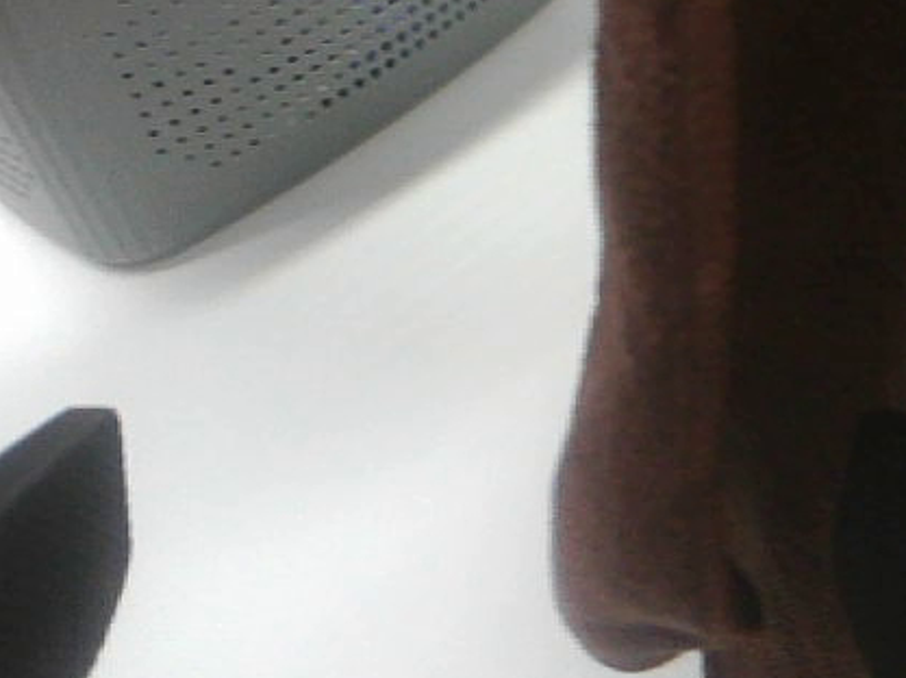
To be level with the gray basket at <142, 68>, the gripper must still advance 26.7 cm.
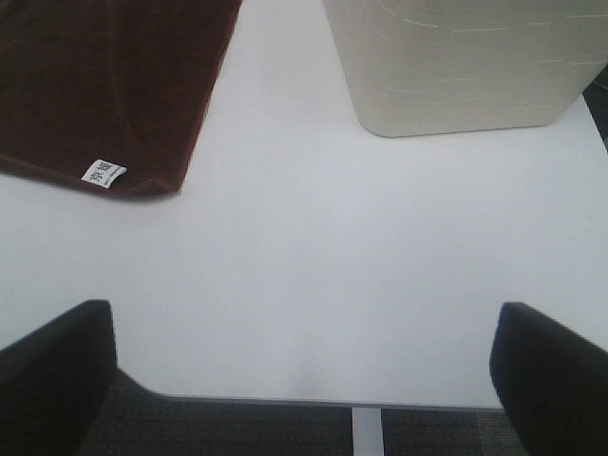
To be level with the beige bin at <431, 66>, the gripper must still advance 29.6 cm.
